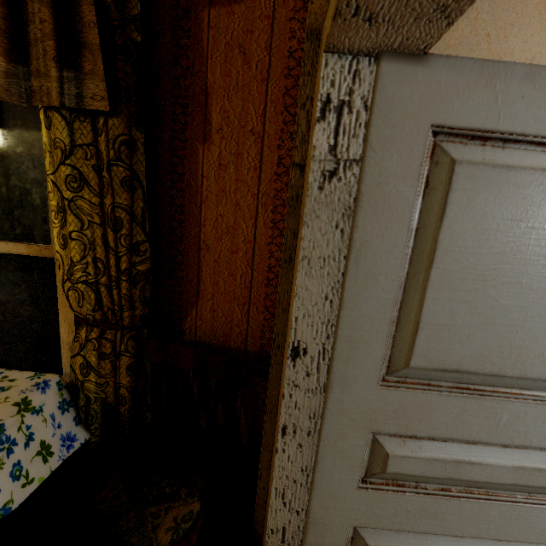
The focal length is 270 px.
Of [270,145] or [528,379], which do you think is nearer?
[528,379]

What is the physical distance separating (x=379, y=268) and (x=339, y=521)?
2.78ft

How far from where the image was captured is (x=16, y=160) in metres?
1.33

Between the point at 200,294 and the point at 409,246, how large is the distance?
1.01 metres

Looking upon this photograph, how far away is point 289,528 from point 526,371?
2.98ft

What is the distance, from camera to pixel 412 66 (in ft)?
2.02

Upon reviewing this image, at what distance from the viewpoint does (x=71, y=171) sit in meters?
1.11

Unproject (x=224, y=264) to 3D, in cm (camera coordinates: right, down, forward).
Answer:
(-24, -4, 136)

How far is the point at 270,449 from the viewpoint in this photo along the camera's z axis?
41.1 inches

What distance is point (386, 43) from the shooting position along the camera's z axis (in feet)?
1.92

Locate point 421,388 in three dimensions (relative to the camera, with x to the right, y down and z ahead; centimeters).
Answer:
(43, 34, 79)

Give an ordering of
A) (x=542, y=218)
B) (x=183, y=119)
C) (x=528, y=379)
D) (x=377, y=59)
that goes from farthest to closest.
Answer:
(x=183, y=119)
(x=528, y=379)
(x=542, y=218)
(x=377, y=59)

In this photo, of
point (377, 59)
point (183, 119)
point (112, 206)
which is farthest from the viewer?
point (183, 119)

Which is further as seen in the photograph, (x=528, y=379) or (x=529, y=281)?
(x=528, y=379)

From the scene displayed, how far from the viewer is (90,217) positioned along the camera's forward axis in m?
1.17

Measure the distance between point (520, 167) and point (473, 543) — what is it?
1197 millimetres

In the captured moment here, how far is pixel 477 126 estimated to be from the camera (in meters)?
0.64

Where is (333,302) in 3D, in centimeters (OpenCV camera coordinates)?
(17, 8, 77)

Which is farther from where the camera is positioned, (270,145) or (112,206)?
(270,145)

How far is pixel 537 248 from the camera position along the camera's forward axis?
27.4 inches

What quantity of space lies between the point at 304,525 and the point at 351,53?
1399 millimetres

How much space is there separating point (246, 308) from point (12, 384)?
3.62 ft

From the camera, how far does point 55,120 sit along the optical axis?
1058 millimetres
